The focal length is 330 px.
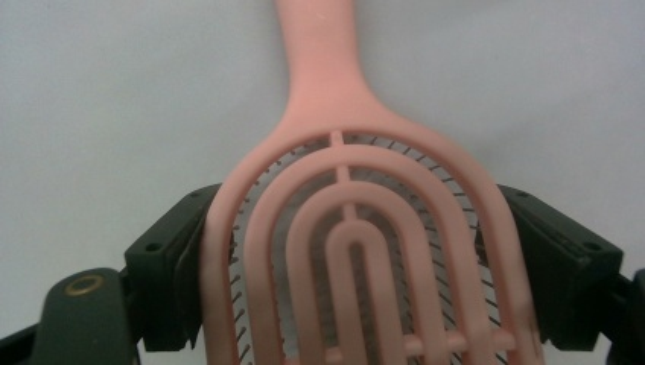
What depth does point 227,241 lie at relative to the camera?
7.9 cm

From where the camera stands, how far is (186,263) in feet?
0.229

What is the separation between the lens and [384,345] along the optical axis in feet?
0.219

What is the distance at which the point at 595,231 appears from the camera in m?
0.113

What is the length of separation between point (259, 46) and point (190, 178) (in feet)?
0.167

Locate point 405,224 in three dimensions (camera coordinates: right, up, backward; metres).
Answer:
(0.019, -0.010, -0.076)

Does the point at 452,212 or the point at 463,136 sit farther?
the point at 463,136

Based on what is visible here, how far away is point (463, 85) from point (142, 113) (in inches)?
4.33

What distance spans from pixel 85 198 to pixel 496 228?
0.418 ft

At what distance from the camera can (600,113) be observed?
0.368 feet

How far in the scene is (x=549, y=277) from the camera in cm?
6.7

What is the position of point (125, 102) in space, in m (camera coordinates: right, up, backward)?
(-0.068, 0.027, -0.112)

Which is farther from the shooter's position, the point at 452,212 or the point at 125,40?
the point at 125,40

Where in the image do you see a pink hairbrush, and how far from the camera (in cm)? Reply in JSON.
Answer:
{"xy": [327, 76], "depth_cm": 8.3}

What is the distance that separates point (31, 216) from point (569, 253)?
15.7 cm

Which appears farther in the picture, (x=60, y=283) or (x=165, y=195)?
(x=165, y=195)

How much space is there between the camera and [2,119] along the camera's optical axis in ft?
0.370

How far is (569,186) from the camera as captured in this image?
0.370 ft
